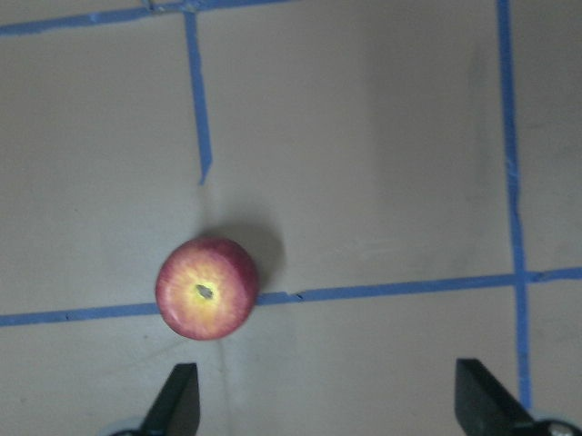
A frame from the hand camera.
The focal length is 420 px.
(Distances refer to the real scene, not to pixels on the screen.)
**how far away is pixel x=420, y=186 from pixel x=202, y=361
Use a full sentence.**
The real-world distance between pixel x=202, y=361 and pixel x=420, y=186 is approximately 233 mm.

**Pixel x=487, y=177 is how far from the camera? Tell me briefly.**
Pixel x=487, y=177 has a depth from the camera of 334 mm.

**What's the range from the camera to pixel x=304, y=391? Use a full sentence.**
Seen from the camera, pixel x=304, y=391 lies at a depth of 359 mm.

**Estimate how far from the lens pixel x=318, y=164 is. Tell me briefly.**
The distance between the lens and pixel x=318, y=164 is 338 mm.

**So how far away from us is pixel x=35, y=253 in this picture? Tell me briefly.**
The distance between the lens and pixel x=35, y=253 is 358 mm.

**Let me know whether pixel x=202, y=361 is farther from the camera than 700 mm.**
nope

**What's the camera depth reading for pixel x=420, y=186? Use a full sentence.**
In this image, the depth of pixel x=420, y=186 is roughly 336 mm.

